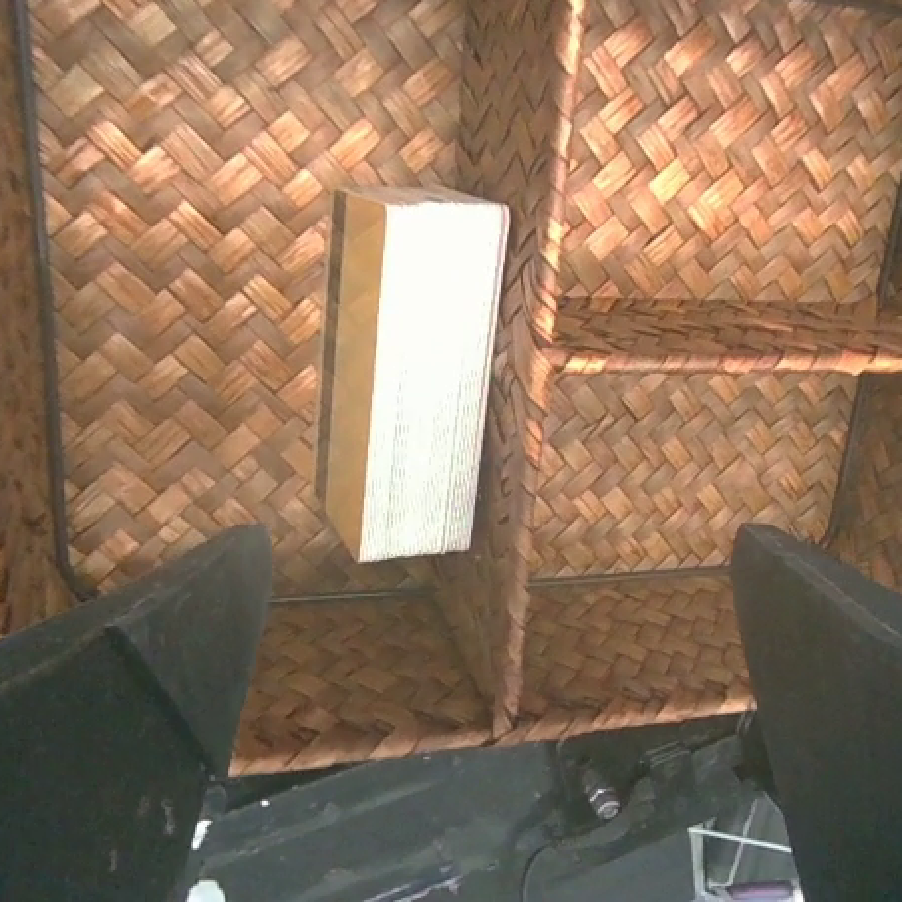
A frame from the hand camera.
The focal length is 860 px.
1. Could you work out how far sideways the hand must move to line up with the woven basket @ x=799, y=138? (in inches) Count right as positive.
+3.9
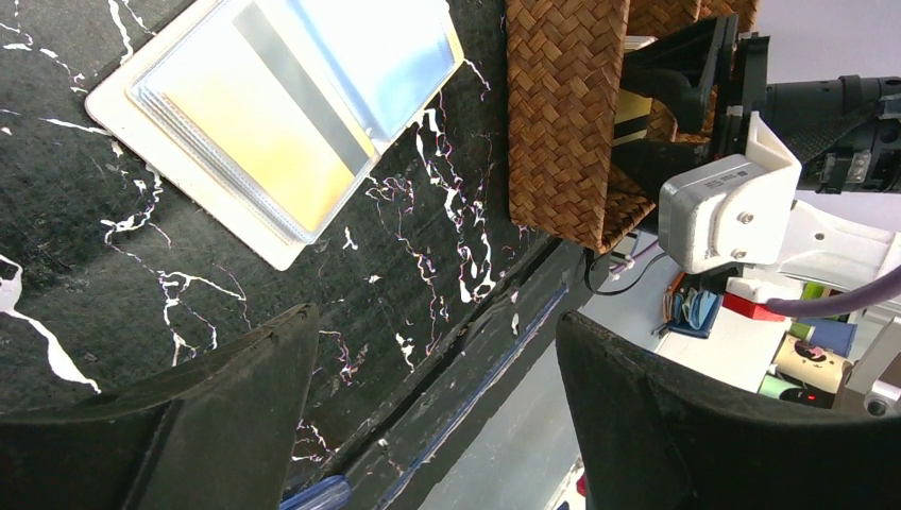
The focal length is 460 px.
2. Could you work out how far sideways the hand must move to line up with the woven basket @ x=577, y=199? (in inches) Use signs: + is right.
+3.6
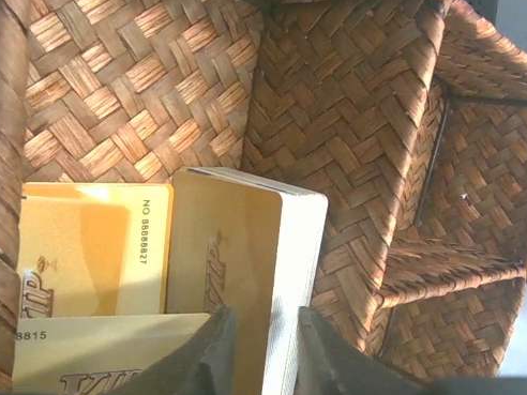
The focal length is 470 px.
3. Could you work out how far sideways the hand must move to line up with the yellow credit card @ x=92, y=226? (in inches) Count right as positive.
-1.9
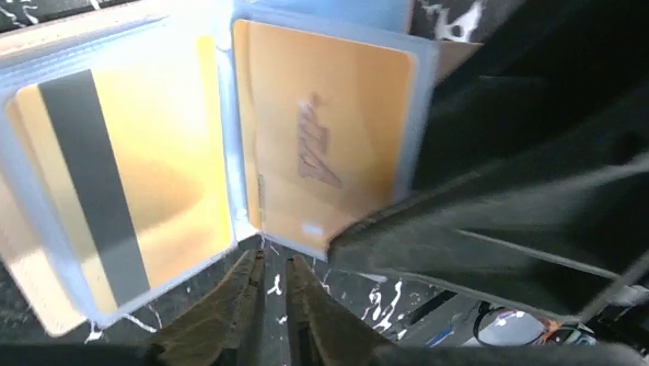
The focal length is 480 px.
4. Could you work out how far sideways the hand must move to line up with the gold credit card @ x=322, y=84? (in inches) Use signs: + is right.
+0.6
